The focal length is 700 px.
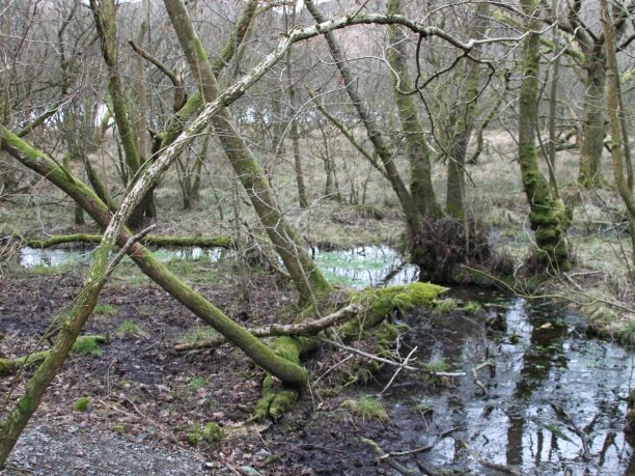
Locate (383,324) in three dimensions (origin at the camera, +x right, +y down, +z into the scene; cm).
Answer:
(89, 116, 934)

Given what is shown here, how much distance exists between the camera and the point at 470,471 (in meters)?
6.26

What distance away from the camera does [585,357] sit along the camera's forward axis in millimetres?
9308

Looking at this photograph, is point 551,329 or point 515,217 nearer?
point 551,329

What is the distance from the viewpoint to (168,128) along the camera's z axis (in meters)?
9.57

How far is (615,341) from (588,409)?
2.62 m

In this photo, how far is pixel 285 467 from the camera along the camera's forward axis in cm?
624

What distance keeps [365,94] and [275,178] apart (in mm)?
2763

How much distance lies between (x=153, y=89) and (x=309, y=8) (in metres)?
6.87

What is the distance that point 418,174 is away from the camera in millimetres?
13245

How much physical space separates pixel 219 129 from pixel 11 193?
12.8ft

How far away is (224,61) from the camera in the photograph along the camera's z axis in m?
10.8

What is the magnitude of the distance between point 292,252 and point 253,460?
3252 millimetres

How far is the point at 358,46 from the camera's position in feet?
46.9

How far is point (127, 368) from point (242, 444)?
6.98ft

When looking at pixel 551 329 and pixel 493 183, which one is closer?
pixel 551 329

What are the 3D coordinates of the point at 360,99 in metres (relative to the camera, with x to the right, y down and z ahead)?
(0.69, -2.20, 11.21)

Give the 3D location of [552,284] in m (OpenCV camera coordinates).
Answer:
(4.22, 0.84, 12.33)

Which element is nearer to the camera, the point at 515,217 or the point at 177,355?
the point at 177,355

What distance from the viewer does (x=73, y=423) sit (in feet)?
19.4

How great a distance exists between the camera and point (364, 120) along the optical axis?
1099cm

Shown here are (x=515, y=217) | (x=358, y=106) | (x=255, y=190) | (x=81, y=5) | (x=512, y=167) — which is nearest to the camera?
(x=255, y=190)

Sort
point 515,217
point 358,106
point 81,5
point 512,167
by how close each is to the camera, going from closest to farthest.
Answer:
point 358,106 → point 81,5 → point 515,217 → point 512,167
